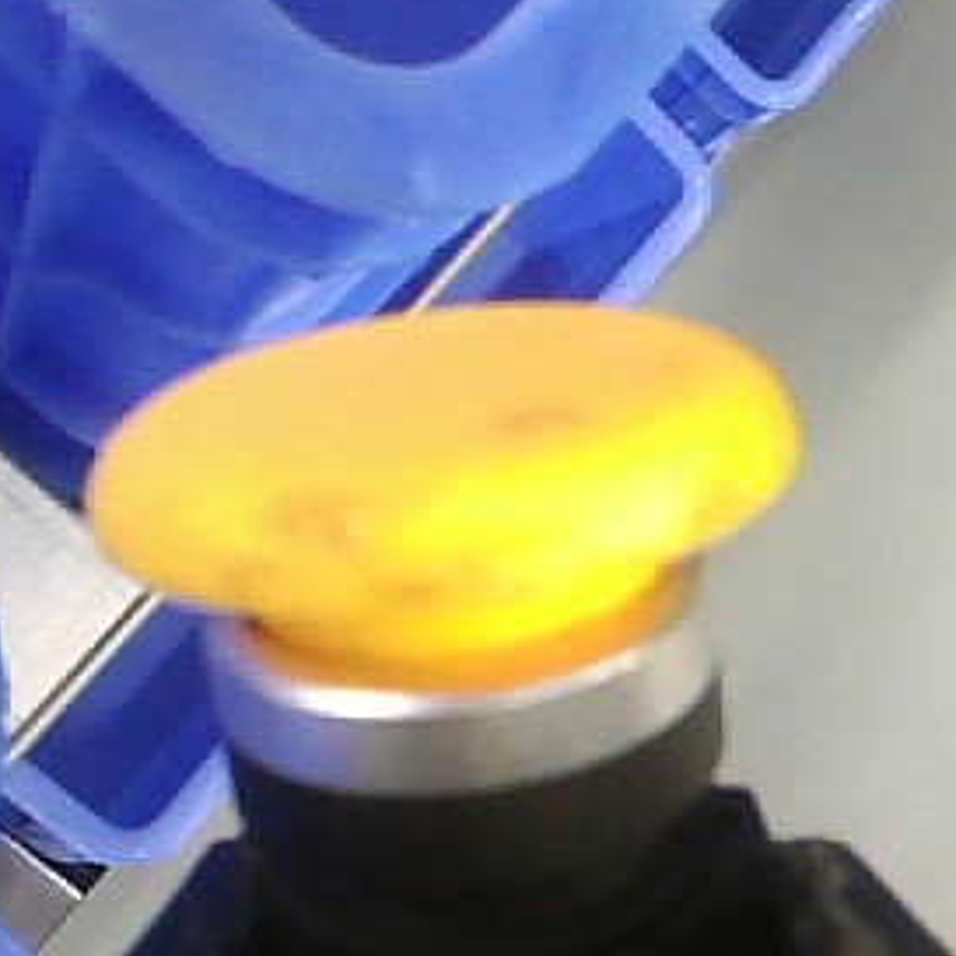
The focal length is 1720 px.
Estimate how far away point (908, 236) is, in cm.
120.5
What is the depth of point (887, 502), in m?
1.165
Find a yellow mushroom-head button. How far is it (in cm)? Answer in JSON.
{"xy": [446, 488], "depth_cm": 9.2}
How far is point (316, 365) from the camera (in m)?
0.112
